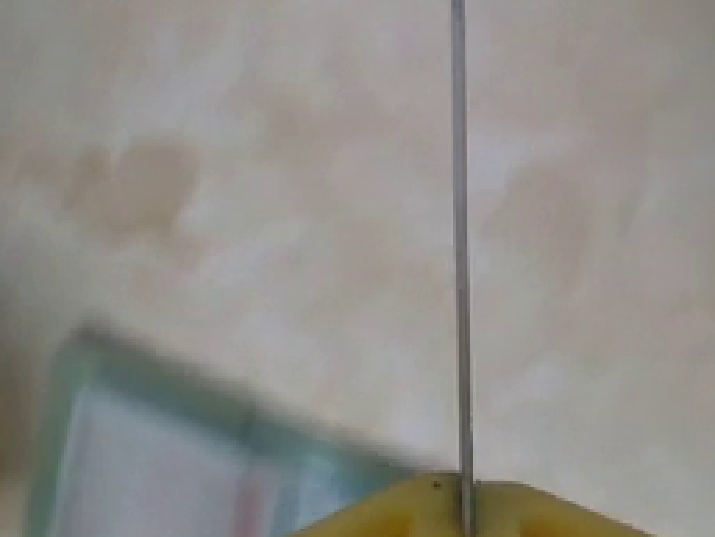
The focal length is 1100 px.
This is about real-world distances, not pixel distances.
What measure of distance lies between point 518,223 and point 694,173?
0.04 metres

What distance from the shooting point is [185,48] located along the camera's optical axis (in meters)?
0.26

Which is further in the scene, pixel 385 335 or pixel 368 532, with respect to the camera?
pixel 385 335

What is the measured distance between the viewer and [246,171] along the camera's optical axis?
0.25 m

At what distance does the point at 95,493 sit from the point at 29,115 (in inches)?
3.79

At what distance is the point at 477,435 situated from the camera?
0.726ft

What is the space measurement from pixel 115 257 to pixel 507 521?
0.667ft

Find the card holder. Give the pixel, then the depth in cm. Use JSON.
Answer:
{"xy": [148, 516], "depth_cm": 27.3}

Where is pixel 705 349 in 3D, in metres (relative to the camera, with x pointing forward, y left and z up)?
(0.194, -0.062, -0.014)

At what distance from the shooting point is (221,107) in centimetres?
25.2

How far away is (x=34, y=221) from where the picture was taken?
29.0 cm

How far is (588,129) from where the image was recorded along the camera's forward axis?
203 mm

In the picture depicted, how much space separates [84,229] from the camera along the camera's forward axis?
279 millimetres

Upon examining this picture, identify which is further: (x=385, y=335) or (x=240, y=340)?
(x=240, y=340)

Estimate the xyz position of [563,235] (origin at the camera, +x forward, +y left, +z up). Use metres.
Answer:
(0.207, -0.039, 0.006)

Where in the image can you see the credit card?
[460,251]

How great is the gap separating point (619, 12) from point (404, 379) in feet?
0.28

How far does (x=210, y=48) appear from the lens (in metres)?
0.25

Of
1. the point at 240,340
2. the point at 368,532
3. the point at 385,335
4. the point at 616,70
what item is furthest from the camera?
the point at 240,340
